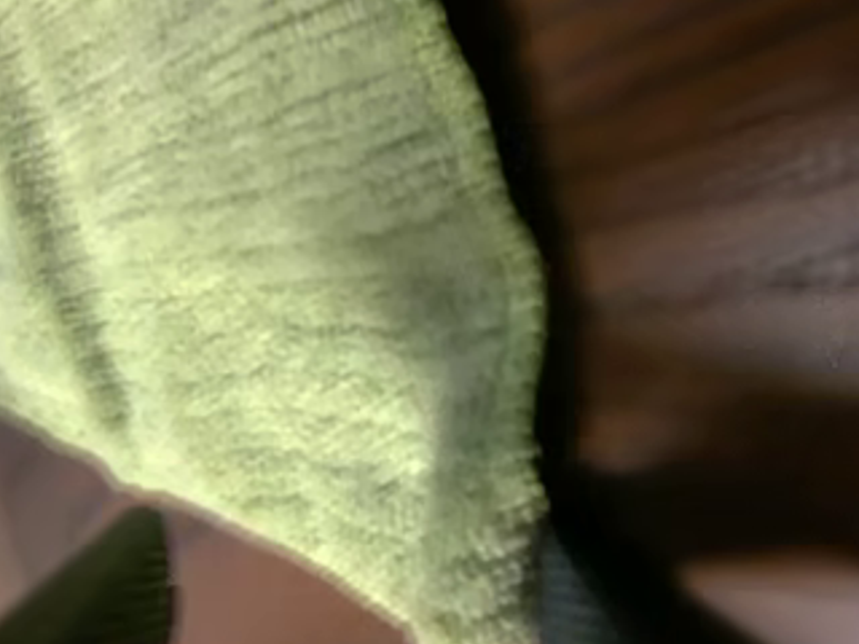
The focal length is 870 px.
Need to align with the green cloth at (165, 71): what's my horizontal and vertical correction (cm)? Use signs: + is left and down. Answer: +2.7, -4.3
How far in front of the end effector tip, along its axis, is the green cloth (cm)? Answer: 5.2
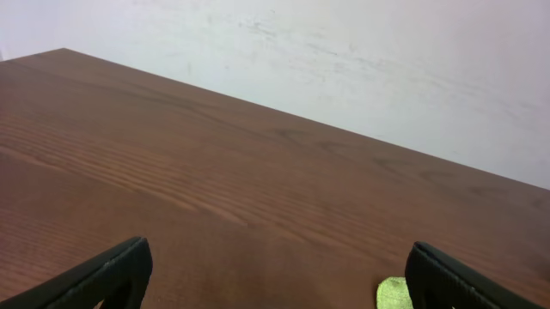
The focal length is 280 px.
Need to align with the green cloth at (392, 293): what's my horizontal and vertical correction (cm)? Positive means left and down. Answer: -12.2, +18.8
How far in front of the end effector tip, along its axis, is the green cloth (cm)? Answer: 12.8
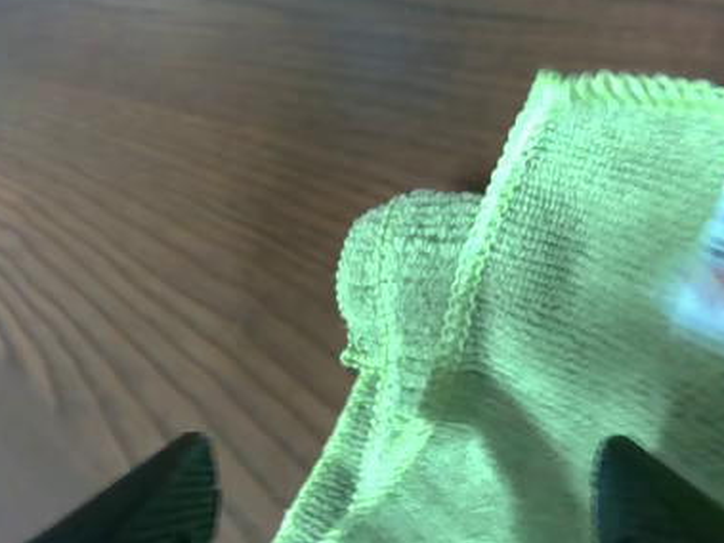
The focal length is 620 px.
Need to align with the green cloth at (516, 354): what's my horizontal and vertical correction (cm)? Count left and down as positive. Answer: -2.2, -0.5
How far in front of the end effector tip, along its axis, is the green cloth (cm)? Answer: 2.8
